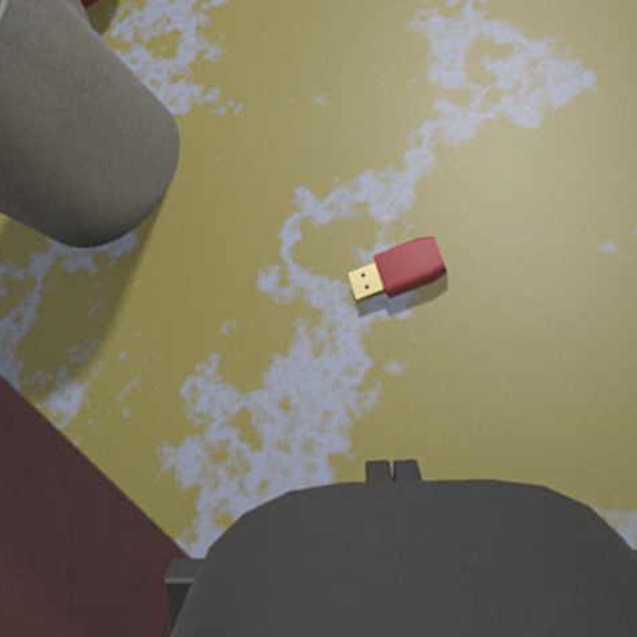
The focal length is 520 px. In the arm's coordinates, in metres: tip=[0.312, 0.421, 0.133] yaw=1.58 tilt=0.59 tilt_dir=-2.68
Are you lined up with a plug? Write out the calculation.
Plug: at (400, 270)
Spot straight below the gripper: (422, 475)
Error right in the picture: about -0.002 m
Error up in the picture: about 0.075 m
Picture right, in the arm's axes = (cos(yaw), sin(yaw)) = (cos(1.58), sin(1.58)) = (-0.009, 1.000)
Picture up, in the arm's axes = (-sin(yaw), cos(yaw)) = (-1.000, -0.009)
Move = error right * picture right + error up * picture up = -0.002 * (-0.009, 1.000) + 0.075 * (-1.000, -0.009) = (-0.075, -0.003) m
New position = tip + move = (0.312, 0.421) + (-0.075, -0.003) = (0.237, 0.418) m
Distance to move = sqrt((-0.075)^2 + (-0.003)^2) = 0.075 m
Lined up (within 0.02 m)? 0.075 >= 0.02, so no
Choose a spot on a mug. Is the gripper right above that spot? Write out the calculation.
Mug: at (40, 118)
Spot straight below the gripper: (422, 475)
Error right in the picture: about -0.123 m
Error up in the picture: about 0.130 m
Picture right, in the arm's axes = (cos(yaw), sin(yaw)) = (cos(1.58), sin(1.58)) = (-0.009, 1.000)
Picture up, in the arm's axes = (-sin(yaw), cos(yaw)) = (-1.000, -0.009)
Move = error right * picture right + error up * picture up = -0.123 * (-0.009, 1.000) + 0.130 * (-1.000, -0.009) = (-0.129, -0.124) m
New position = tip + move = (0.312, 0.421) + (-0.129, -0.124) = (0.183, 0.297) m
Distance to move = sqrt((-0.129)^2 + (-0.124)^2) = 0.179 m
Lined up (within 0.02 m)? 0.179 >= 0.02, so no
